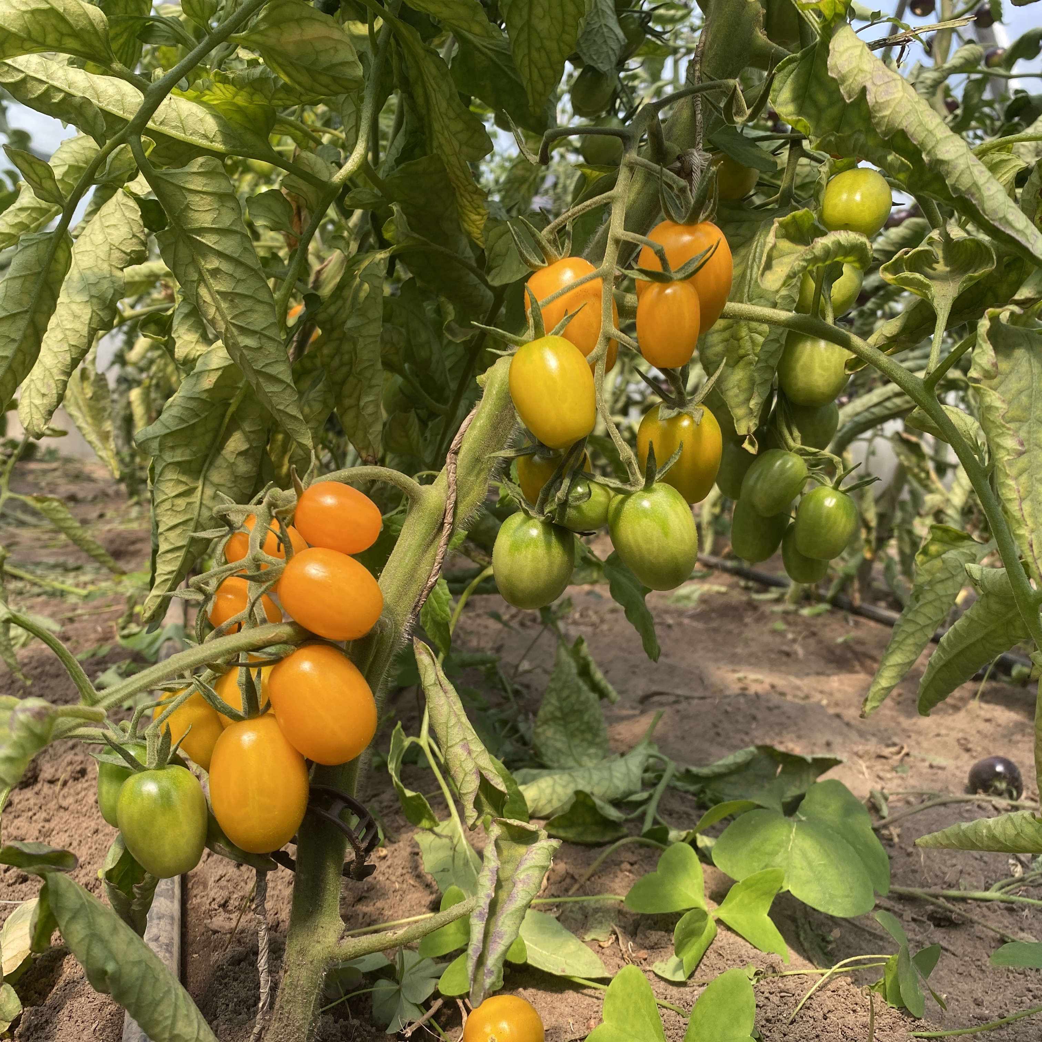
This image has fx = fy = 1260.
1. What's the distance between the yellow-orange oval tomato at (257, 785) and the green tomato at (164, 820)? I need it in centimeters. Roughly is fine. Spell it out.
three centimetres
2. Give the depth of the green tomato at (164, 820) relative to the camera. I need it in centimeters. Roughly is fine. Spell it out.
thirty-nine centimetres
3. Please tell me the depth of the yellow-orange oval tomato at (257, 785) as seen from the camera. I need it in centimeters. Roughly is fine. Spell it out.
forty centimetres
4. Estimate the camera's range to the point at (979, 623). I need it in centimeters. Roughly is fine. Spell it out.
forty-six centimetres
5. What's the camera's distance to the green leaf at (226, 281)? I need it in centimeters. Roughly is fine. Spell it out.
forty-three centimetres
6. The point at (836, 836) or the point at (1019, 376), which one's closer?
the point at (1019, 376)
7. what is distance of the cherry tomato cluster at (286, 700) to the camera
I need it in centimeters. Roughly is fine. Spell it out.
forty centimetres
